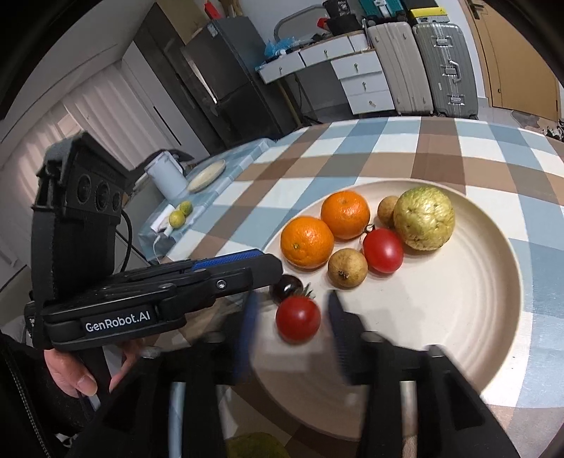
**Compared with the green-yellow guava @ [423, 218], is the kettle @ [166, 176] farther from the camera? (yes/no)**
yes

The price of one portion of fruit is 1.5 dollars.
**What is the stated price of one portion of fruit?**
1.5 dollars

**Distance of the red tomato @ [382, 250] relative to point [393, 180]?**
About 3.2 inches, straight-line.

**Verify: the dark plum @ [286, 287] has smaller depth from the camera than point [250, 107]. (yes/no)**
yes

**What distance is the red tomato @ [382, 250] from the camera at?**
Maybe 5.4 inches.

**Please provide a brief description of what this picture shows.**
A hand-held gripper is positioned over a round plate of assorted produce on a checkered tabletop, with household furnishings in the background.

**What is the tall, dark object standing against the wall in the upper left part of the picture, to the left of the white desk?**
It appears to be a refrigerator.

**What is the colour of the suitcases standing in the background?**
Grey

